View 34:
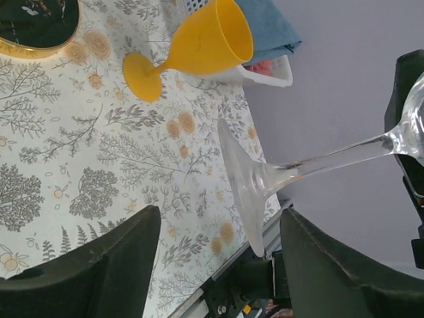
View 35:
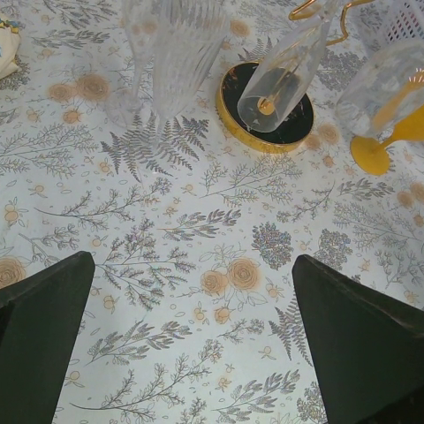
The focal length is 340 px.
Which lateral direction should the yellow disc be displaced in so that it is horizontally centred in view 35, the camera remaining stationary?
Left.

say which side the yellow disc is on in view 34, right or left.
Left.

